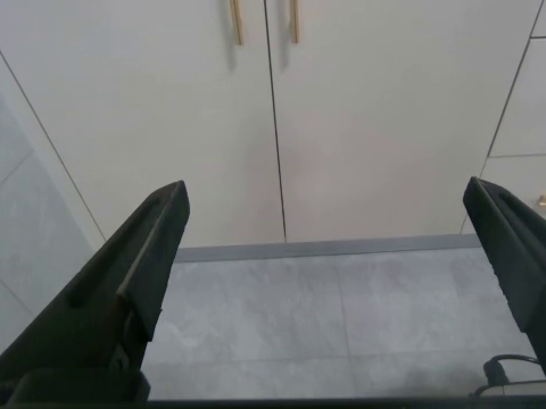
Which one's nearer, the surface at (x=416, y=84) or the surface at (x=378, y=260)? the surface at (x=416, y=84)
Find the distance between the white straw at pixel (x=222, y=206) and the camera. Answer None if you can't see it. None
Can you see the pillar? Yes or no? no
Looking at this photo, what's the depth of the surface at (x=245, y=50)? roughly 55.5 cm
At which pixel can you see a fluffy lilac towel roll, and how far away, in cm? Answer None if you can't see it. None
